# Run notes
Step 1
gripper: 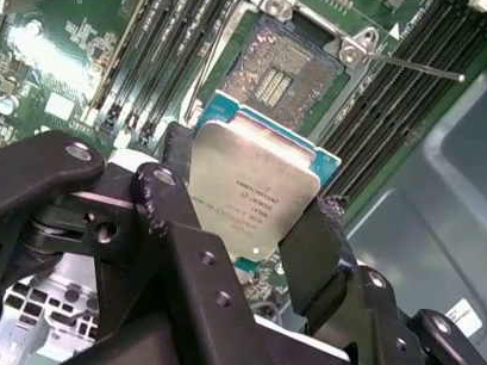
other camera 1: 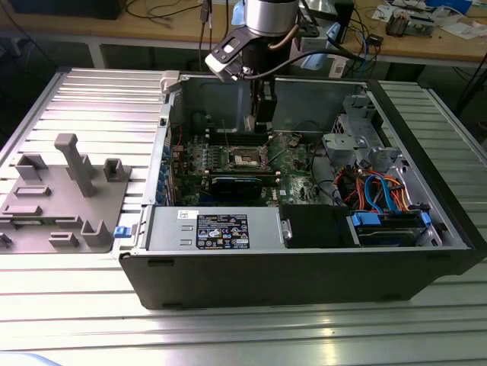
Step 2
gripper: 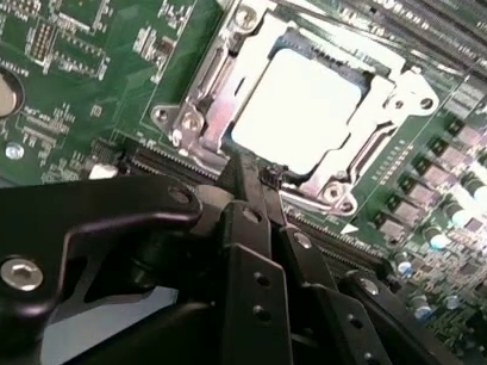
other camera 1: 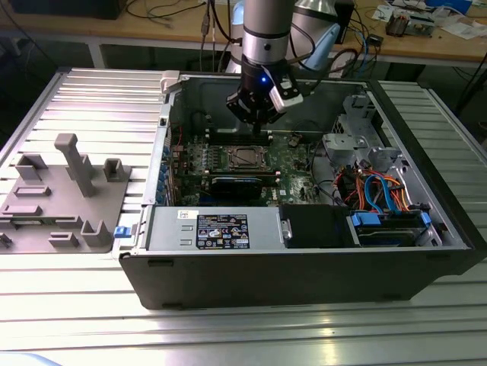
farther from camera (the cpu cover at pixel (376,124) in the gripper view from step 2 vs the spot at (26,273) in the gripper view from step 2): The cpu cover at pixel (376,124) in the gripper view from step 2.
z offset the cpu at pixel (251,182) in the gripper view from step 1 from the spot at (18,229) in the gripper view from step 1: 6.0cm.
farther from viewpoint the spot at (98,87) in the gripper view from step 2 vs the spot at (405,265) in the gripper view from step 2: The spot at (405,265) in the gripper view from step 2.
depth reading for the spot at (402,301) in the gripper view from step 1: 23.3cm.
